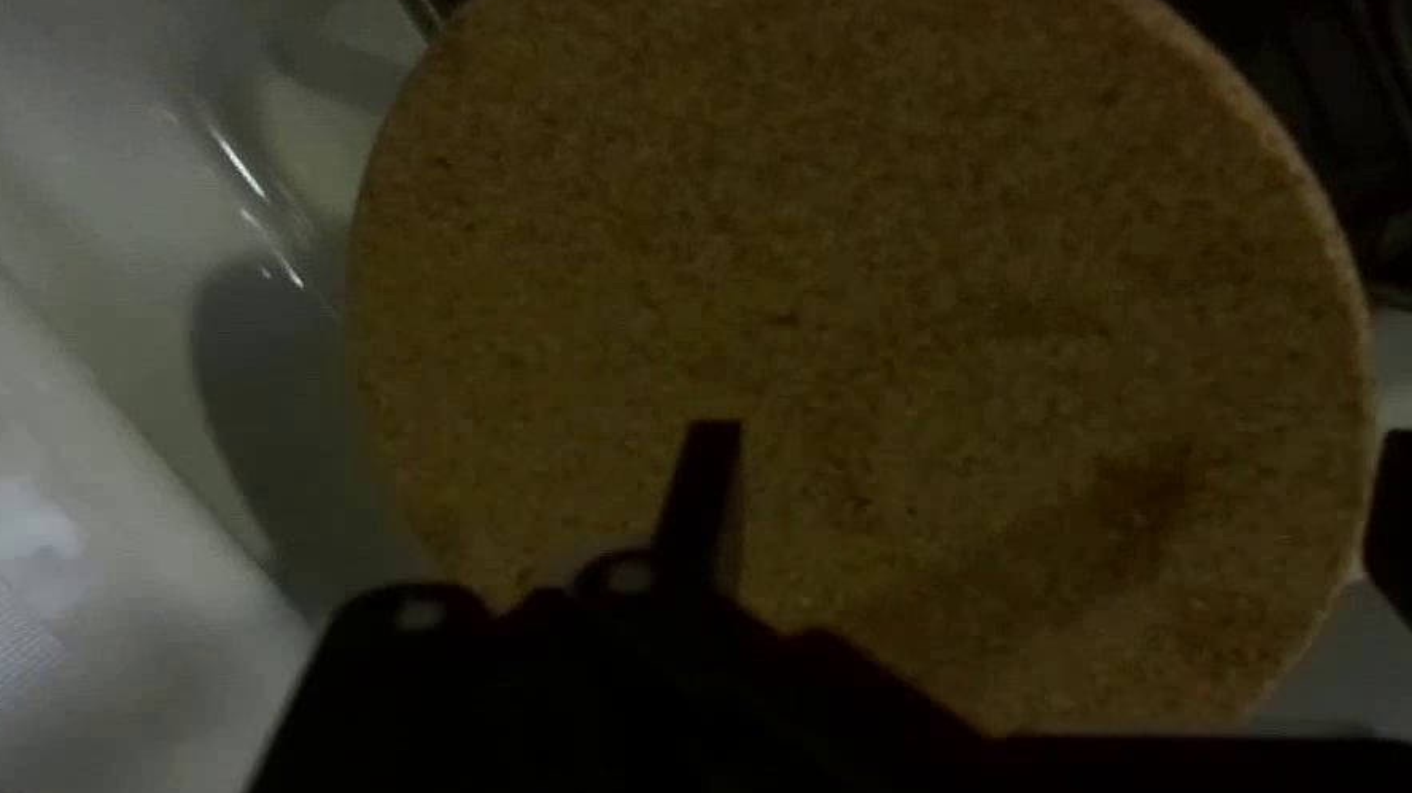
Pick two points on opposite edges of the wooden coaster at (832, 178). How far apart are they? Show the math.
Real size ≈ 17.0 cm
Edge pixels: (373, 162), (1371, 413)
Apparent size = √((1371 - 373)² + (413 - 162)²) = 1029 px
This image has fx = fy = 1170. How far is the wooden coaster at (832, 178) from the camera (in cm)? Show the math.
Distance = focal length × real size / apparent size = 1170 × 17.0 / 1029 = 19.3 cm
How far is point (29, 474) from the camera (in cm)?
24.4
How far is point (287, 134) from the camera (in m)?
0.355
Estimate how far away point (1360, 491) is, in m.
0.182
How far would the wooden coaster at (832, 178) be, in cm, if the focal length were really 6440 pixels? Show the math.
Distance = focal length × real size / apparent size = 6440 × 17.0 / 1029 = 106.4 cm
